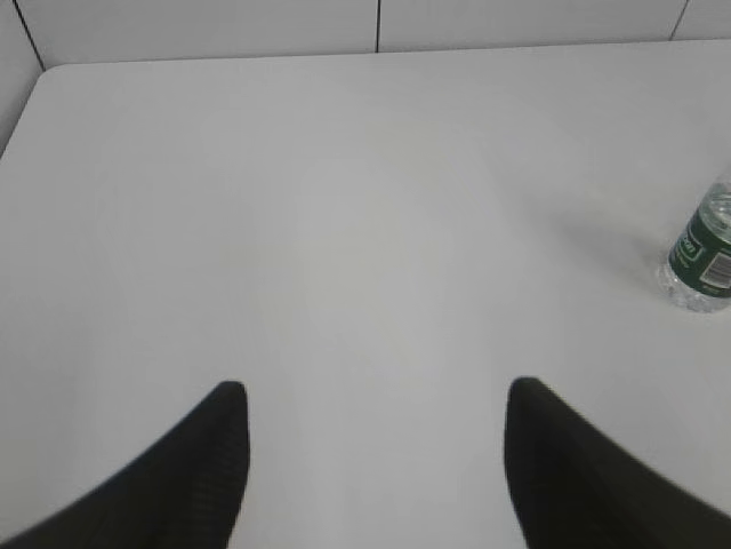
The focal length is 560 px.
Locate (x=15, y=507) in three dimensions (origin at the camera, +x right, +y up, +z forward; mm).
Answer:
(-214, -154, 345)

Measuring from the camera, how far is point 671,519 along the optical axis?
0.071 meters

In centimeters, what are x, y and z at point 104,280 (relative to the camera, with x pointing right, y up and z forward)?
(-21.4, -2.0, 46.3)

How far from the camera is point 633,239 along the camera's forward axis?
503 mm

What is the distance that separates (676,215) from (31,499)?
1.826 ft

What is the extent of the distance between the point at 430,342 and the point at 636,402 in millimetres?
149

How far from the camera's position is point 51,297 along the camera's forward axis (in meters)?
0.451

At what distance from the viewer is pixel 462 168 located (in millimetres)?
566

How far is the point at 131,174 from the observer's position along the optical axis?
55.2 cm

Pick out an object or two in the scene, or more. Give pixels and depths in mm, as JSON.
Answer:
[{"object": "bottle", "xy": [707, 255], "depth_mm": 418}]

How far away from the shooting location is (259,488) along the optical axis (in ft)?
1.162

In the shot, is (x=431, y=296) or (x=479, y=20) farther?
(x=479, y=20)

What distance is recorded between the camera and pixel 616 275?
0.476 metres

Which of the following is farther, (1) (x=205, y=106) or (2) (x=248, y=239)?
(1) (x=205, y=106)

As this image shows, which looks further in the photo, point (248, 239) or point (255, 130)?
point (255, 130)

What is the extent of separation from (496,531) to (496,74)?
1.713ft

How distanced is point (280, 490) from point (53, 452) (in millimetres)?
152

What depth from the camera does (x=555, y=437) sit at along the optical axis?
0.303ft
